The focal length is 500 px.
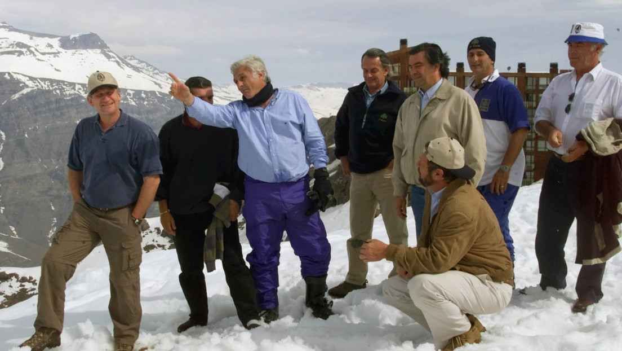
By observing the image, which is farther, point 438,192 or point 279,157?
point 279,157

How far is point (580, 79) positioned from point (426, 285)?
269 cm

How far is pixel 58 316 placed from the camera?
4445 mm

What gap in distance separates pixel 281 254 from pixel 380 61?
14.5 feet

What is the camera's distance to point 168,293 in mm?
6844

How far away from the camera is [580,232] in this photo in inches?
192

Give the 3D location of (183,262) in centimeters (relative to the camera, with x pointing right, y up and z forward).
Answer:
(-131, -89, 515)

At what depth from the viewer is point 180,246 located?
5.10 metres

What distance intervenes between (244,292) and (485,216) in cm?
253

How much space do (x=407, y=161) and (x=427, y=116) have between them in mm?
482

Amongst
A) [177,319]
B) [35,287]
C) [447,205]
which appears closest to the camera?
[447,205]

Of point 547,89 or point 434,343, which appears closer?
point 434,343

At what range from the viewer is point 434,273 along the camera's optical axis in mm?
3797

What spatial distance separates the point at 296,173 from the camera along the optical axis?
16.2ft

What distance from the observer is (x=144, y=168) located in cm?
452

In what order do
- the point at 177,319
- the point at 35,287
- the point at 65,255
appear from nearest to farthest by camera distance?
the point at 65,255
the point at 177,319
the point at 35,287

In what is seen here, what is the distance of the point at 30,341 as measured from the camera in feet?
14.1

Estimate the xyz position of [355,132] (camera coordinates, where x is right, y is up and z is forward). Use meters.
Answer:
(0.50, 0.48, 5.57)

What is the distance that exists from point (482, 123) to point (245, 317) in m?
3.09

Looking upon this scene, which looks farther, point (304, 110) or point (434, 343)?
point (304, 110)

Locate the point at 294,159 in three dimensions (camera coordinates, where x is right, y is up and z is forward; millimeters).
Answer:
(-159, 153, 4957)

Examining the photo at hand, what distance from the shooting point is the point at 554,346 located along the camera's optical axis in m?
3.76

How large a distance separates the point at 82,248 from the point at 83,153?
0.86m
